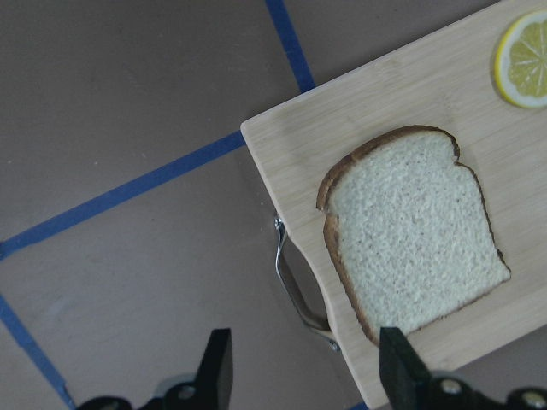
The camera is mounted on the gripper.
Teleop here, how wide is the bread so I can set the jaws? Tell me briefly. Around 10.5 cm, I'd say.
